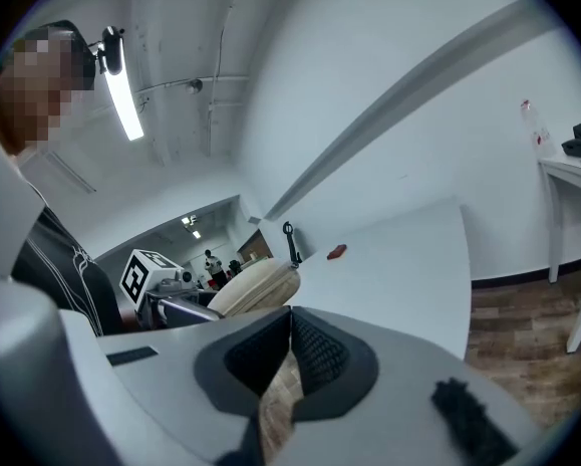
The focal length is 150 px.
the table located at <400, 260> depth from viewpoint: 0.437 metres
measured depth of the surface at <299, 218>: 2.000 metres
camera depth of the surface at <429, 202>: 0.772 metres
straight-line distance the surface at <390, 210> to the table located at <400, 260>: 0.760 metres
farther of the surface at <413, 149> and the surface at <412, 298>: The surface at <413, 149>
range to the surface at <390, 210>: 1.027 metres
